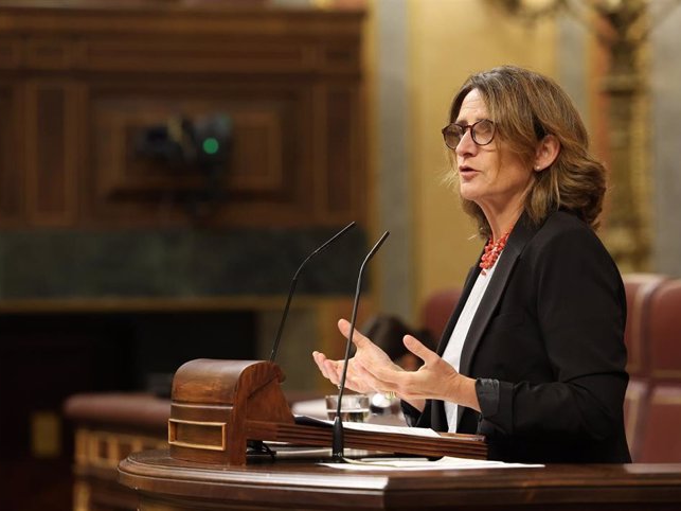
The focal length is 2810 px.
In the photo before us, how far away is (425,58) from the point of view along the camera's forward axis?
12.8m

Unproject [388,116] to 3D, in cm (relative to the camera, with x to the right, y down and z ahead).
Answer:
(22, -63, 1278)

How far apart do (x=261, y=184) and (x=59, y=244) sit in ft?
2.97

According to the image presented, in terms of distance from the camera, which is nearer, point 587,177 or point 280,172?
point 587,177

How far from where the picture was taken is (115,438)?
9201 millimetres

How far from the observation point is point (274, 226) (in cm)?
1202

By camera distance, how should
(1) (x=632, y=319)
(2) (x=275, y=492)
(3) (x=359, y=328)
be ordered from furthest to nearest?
(3) (x=359, y=328) > (1) (x=632, y=319) > (2) (x=275, y=492)

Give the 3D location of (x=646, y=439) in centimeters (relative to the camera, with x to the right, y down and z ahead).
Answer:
(85, 51, 781)

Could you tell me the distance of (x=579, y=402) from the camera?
161 inches

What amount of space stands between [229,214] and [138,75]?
0.71 m

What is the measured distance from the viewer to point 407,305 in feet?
41.7

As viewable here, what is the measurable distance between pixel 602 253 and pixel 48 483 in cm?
851

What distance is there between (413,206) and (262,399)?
29.1 ft

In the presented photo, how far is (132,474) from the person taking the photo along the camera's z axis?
4.01m

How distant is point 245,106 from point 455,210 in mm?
1276

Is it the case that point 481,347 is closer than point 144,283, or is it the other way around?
point 481,347

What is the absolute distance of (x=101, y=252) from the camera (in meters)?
11.9

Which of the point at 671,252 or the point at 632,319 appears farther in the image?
the point at 671,252

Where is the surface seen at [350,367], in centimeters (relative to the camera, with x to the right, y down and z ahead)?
(1, 17, 426)

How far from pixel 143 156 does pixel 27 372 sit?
153cm

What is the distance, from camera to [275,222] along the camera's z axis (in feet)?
39.5

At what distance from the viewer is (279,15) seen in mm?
12015

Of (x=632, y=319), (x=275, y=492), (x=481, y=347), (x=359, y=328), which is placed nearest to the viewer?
(x=275, y=492)
